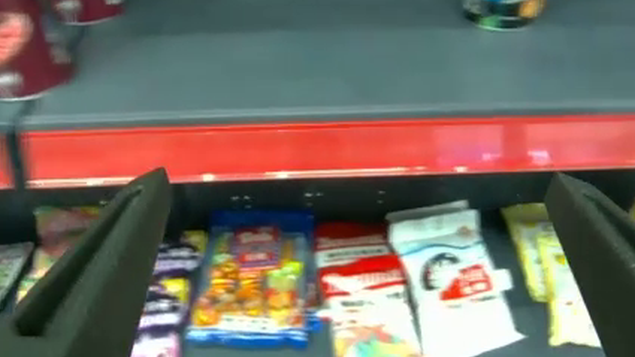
> Can you measure the spot at pixel x=593, y=203 to the spot at pixel x=416, y=184?
A) 69.2 cm
B) 111.3 cm
A
> For this image, determine the depth of the spot at pixel x=253, y=348.
A) 65.1 cm
B) 42.2 cm
A
> distance camera the spot at pixel x=559, y=36
A) 63.5 cm
B) 44.7 cm
B
